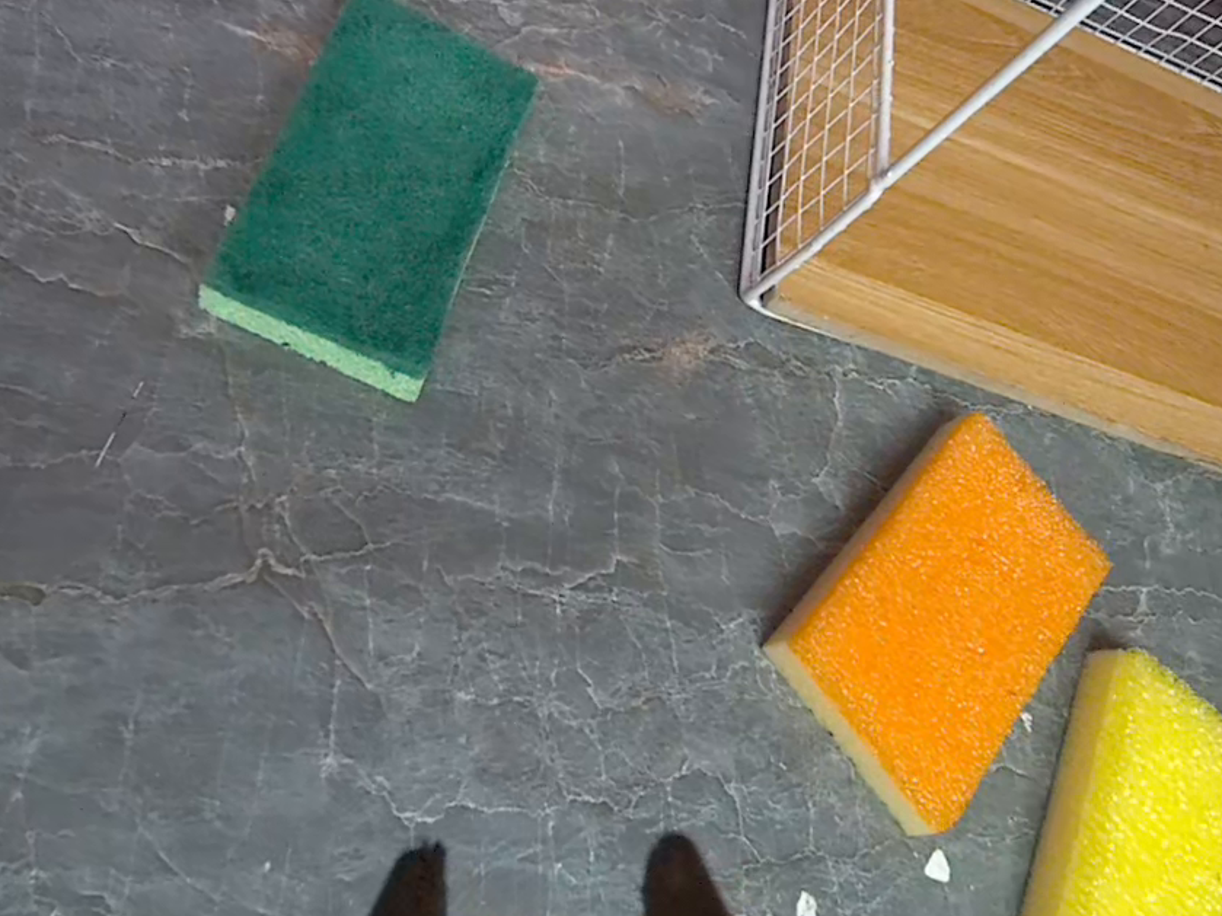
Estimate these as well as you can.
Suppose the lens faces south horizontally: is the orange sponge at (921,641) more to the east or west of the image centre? west
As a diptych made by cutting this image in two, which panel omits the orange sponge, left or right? left
